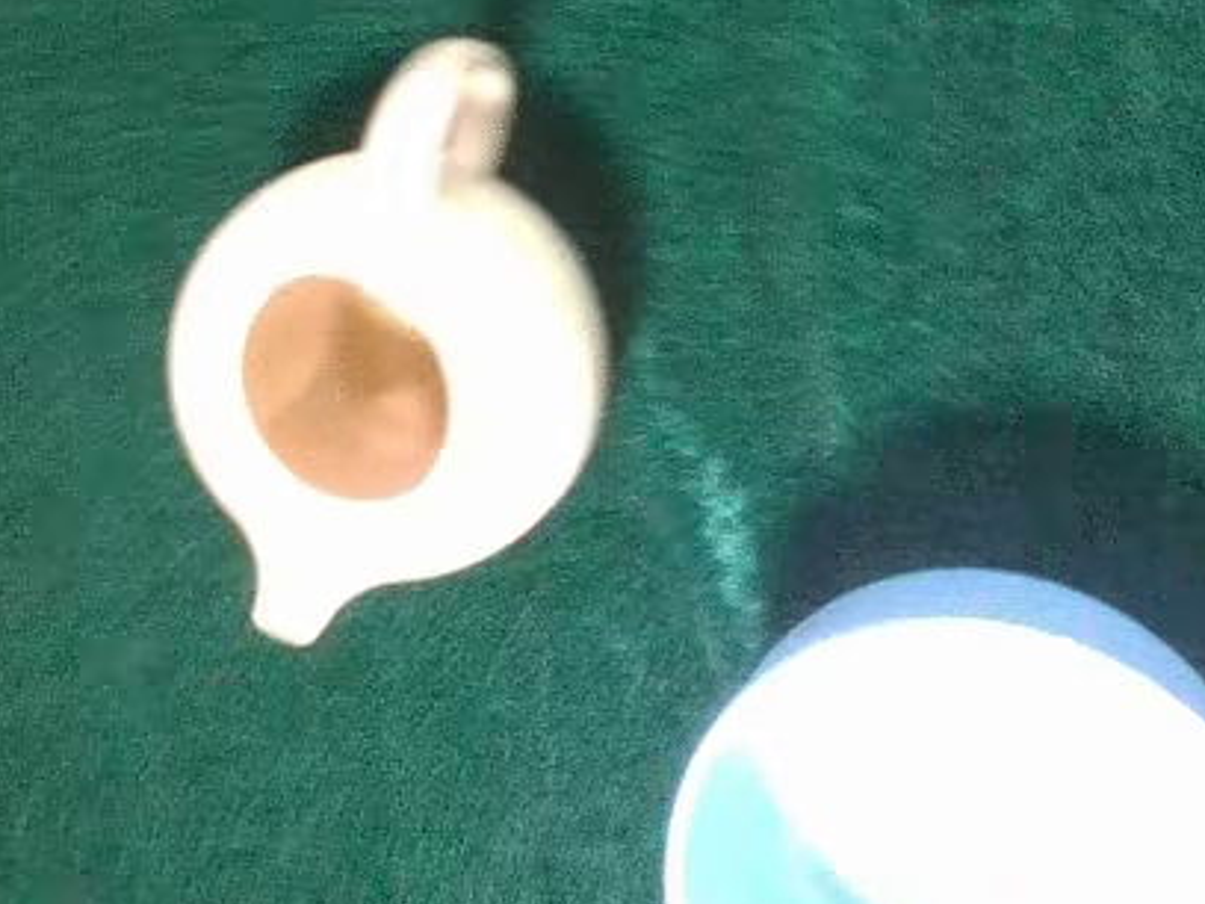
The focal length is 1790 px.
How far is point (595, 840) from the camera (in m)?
0.413
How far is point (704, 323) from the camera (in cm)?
38.5
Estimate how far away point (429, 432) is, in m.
0.355
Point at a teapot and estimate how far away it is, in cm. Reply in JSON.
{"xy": [385, 382], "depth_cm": 36.2}
